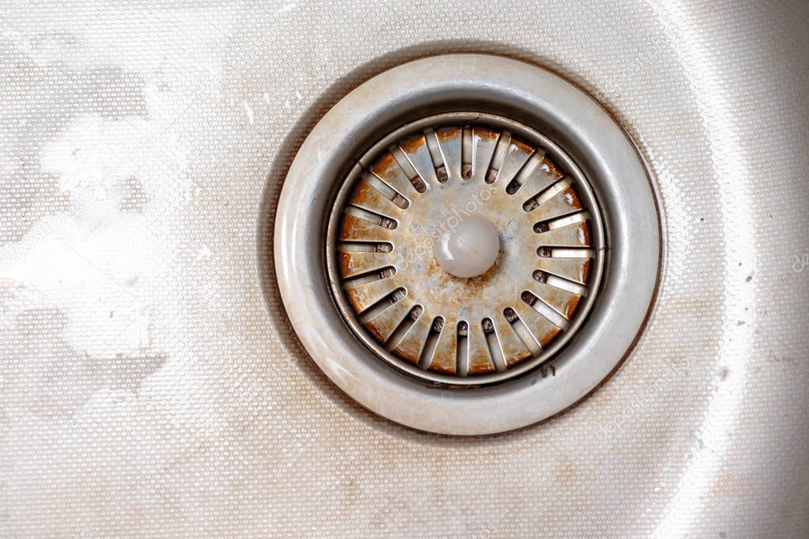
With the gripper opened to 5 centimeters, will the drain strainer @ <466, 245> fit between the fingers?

No

